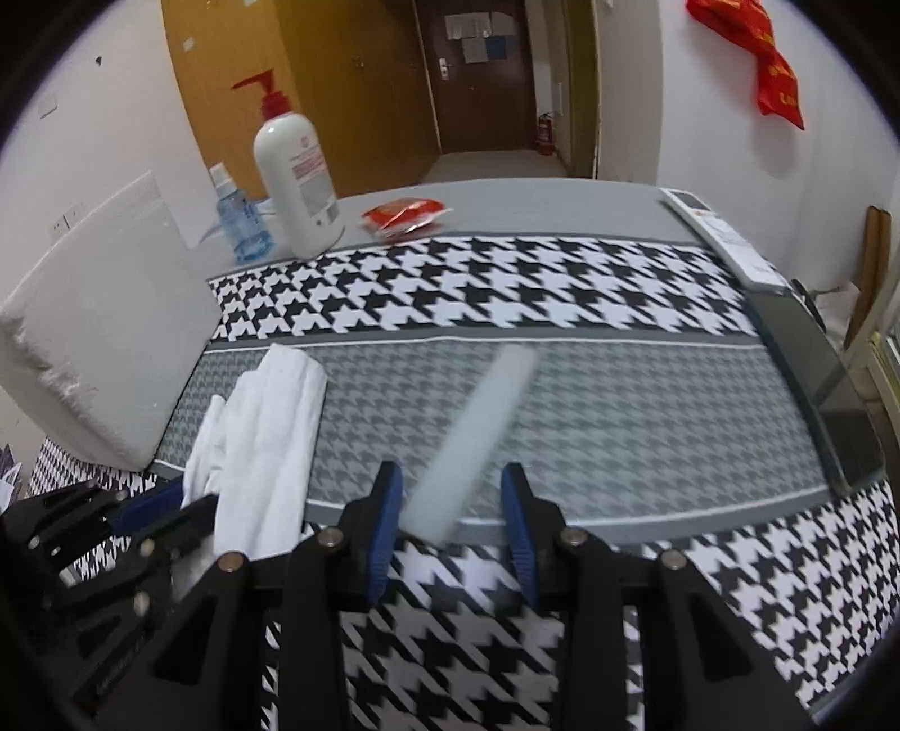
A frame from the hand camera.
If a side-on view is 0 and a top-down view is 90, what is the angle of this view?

48 deg

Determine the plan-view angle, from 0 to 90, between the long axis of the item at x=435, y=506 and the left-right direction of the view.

61 deg

